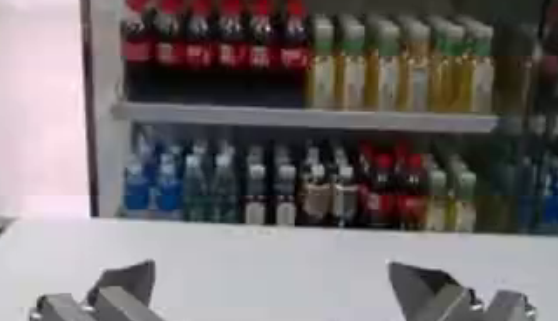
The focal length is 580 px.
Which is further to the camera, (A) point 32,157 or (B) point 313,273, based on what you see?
(A) point 32,157

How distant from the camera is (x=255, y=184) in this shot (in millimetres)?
1384

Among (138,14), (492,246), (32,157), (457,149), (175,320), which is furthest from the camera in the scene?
(32,157)

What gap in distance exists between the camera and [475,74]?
4.359ft

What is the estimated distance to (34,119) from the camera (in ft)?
6.431

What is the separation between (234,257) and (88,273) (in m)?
0.133

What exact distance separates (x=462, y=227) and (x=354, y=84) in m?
0.440

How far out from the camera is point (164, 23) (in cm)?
127.4

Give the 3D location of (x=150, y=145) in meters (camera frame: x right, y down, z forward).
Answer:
(-0.340, -0.040, 1.505)

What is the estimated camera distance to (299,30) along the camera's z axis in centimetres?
129.2

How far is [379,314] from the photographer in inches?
18.53

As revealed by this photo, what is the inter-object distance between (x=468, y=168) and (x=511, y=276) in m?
1.003

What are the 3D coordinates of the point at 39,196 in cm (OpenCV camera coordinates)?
(-87.7, 13.0, 205.5)

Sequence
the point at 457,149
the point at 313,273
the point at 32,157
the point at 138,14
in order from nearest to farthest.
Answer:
the point at 313,273
the point at 138,14
the point at 457,149
the point at 32,157

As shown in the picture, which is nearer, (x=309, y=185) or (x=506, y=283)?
(x=506, y=283)

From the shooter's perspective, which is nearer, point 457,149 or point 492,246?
point 492,246

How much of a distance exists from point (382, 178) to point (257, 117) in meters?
0.331

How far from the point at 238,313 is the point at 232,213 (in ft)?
3.099

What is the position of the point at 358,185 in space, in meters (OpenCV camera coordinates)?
(0.187, 0.059, 1.398)

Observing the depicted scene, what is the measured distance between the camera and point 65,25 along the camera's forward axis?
6.100ft

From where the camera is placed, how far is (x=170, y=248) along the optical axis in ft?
1.804

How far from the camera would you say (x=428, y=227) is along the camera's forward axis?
1.424m

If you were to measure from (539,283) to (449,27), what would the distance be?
2.955 feet
